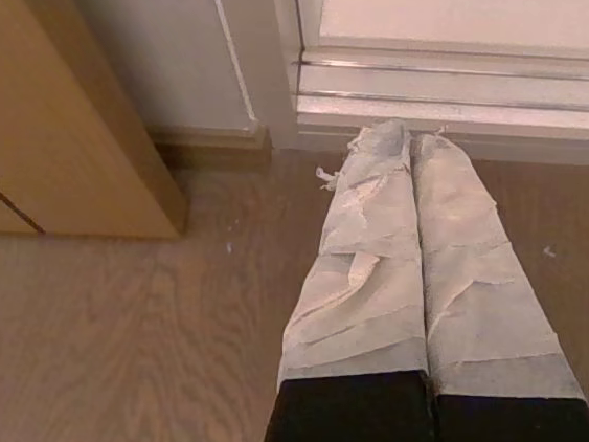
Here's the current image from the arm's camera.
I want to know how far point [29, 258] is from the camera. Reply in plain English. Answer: It's 78.7 centimetres away.
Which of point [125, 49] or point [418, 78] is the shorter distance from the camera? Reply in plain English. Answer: Point [125, 49] is the nearer one.
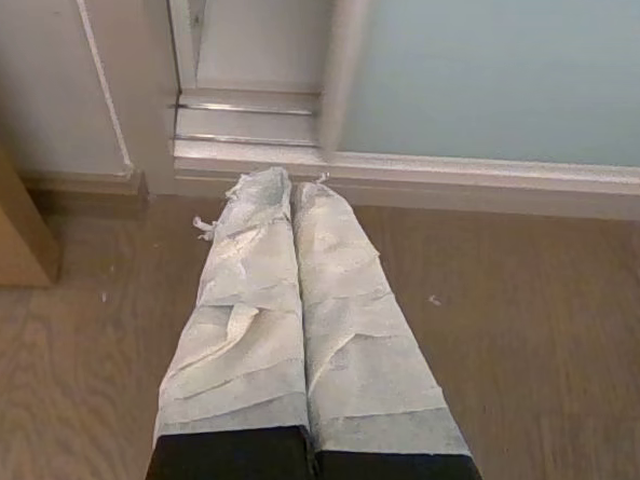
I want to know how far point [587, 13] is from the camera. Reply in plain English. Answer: It's 56.7 centimetres away.
